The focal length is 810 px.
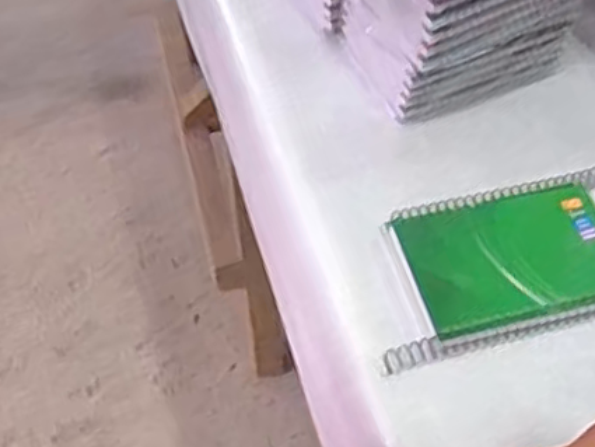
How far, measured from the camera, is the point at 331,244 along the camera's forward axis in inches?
20.12

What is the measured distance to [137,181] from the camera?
1.44 meters

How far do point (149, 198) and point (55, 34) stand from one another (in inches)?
16.26

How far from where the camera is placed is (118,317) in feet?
4.29

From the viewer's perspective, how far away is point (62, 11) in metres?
1.60

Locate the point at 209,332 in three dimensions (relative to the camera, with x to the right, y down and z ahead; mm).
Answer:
(-139, 172, 1285)

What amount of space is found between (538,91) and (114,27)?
3.875 ft

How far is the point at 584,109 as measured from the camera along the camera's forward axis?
21.51 inches

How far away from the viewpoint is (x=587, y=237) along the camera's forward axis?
1.561 ft

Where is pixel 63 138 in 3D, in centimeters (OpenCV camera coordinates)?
(-42.3, -15.5, 148.9)

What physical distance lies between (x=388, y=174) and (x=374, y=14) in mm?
102

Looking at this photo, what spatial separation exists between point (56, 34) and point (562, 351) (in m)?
1.36

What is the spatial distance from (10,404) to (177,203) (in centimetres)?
41.6

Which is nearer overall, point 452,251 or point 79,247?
point 452,251

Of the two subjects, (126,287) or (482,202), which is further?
(126,287)

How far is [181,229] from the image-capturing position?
138.6 cm

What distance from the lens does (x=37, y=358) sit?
4.175ft

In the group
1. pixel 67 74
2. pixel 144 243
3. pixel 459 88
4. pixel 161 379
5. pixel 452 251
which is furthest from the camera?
pixel 67 74

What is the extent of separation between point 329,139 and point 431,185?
81 mm

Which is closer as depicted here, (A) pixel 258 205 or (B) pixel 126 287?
(A) pixel 258 205

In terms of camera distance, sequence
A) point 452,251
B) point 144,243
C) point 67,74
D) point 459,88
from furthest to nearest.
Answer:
point 67,74 > point 144,243 > point 459,88 > point 452,251

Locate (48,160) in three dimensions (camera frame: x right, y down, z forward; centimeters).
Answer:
(-44.4, -11.2, 146.8)

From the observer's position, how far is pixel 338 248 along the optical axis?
50.5 centimetres
